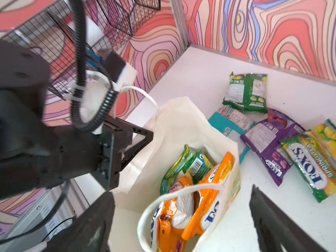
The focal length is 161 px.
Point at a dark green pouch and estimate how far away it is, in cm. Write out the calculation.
Pixel: (247, 92)
Endpoints: (227, 90), (266, 93)
Size in pixels = sqrt((266 - 227)^2 + (93 - 90)^2) = 39 px
Physical size: about 12.6 cm
Distance = focal length * physical size / size in pixels = 161 * 12.6 / 39 = 52.0 cm
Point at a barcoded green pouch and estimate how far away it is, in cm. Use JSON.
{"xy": [195, 164], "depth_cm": 35.1}
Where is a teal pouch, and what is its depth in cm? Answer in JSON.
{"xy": [227, 122], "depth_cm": 47.7}
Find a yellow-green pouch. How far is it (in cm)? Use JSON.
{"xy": [326, 162], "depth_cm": 36.3}
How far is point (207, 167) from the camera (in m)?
0.344
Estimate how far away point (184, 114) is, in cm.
31.5
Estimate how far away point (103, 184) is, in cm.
19.1
